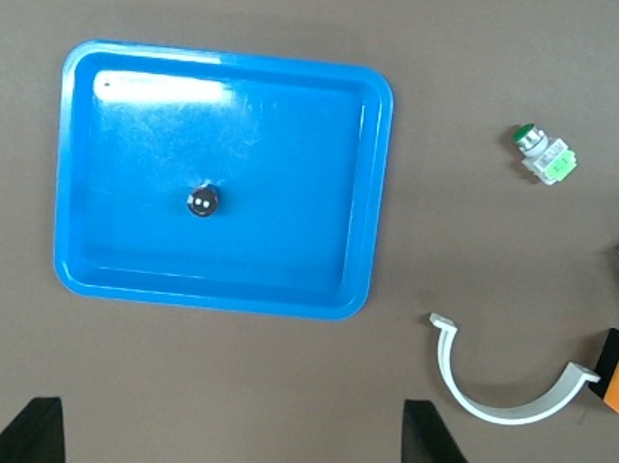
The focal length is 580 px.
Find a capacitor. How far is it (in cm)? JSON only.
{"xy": [202, 204], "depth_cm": 57.5}
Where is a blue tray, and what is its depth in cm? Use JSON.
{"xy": [371, 195], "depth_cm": 59.3}
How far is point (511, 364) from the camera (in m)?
0.65
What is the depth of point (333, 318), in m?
0.61
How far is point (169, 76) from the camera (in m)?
0.60
